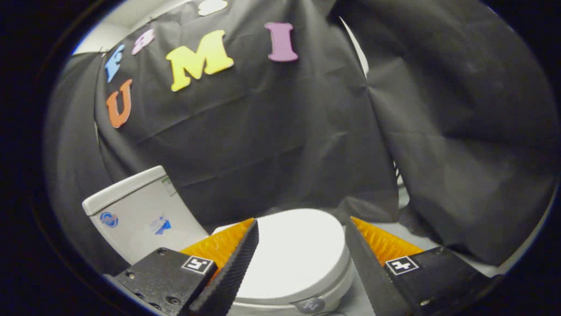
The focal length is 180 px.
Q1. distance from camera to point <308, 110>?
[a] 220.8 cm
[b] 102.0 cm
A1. b

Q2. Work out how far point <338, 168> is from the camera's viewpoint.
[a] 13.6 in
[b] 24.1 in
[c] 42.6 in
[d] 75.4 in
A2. c

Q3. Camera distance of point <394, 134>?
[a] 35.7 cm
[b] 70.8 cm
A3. b

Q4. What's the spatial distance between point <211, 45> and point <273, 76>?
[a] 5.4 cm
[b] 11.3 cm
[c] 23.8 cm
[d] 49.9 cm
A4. d

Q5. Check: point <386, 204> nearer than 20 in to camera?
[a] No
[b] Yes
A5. a

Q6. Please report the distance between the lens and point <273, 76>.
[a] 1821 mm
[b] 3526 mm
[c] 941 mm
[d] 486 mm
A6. c

